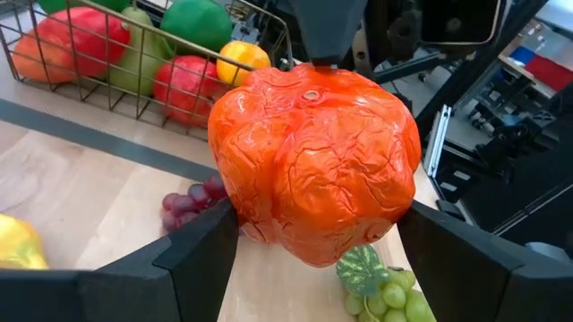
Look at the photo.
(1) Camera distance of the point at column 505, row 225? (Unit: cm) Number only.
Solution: 219.3
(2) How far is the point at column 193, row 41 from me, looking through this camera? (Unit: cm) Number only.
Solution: 32.6
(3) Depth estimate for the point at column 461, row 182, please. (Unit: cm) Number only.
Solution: 71.1
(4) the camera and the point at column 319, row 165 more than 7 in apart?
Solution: No
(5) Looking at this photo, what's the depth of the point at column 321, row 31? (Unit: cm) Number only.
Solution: 10.5
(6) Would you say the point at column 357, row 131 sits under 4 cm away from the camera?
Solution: No
